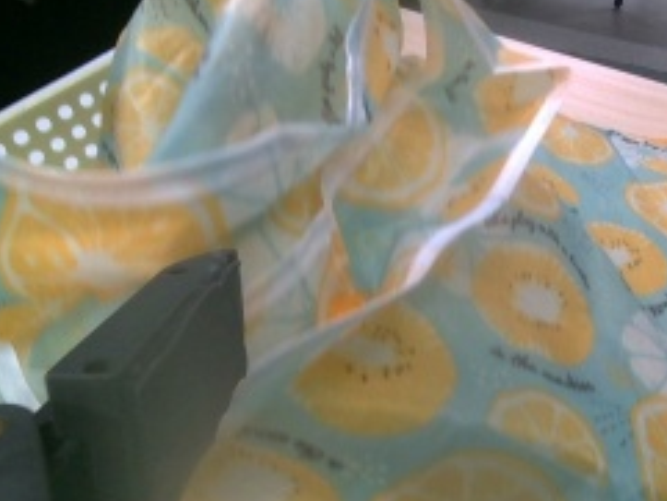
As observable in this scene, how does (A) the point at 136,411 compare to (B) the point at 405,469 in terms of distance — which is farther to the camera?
(B) the point at 405,469

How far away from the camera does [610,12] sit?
5.363 ft

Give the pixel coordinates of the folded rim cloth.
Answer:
(430, 148)

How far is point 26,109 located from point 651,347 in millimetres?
375

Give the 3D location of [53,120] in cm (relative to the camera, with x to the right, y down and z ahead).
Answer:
(-17.4, -8.2, 40.5)

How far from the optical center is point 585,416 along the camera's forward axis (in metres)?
0.160

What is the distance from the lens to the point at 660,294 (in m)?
0.225

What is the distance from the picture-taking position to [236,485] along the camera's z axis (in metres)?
0.164

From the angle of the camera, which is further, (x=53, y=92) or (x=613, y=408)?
(x=53, y=92)

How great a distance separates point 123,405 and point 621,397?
0.492ft

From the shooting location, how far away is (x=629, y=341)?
0.187 m

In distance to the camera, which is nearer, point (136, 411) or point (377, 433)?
point (136, 411)

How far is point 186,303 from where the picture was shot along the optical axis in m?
0.084

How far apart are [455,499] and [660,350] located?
0.307ft

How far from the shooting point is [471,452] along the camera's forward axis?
15.3 centimetres

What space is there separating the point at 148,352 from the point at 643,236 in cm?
24.2

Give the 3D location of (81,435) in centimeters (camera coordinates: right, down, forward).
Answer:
(-2.6, 2.0, 6.8)

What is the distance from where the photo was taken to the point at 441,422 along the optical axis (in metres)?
0.155
